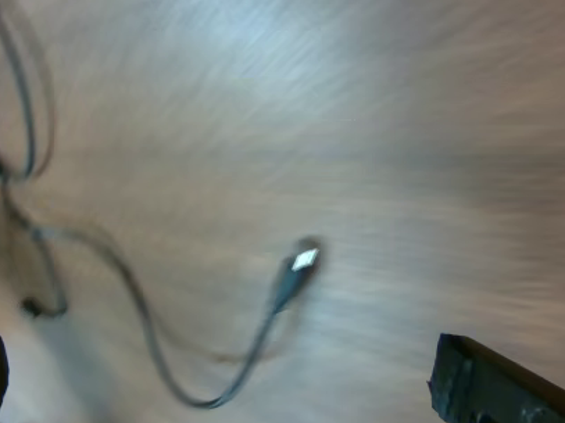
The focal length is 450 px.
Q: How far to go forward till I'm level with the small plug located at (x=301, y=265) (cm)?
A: About 6.9 cm
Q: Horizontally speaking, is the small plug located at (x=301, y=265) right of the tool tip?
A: Yes
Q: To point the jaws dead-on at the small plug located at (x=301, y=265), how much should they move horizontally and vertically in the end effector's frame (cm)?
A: Right by 2.7 cm and down by 2.4 cm
